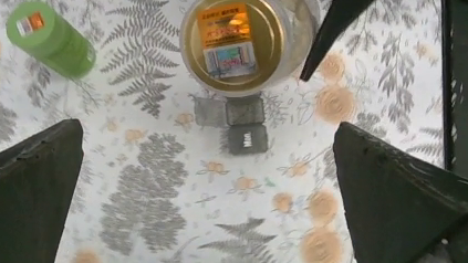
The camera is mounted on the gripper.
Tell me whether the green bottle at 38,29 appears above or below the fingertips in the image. above
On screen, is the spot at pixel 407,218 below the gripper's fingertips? yep
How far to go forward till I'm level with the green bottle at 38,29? 21.4 centimetres
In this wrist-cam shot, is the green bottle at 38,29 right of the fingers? nope
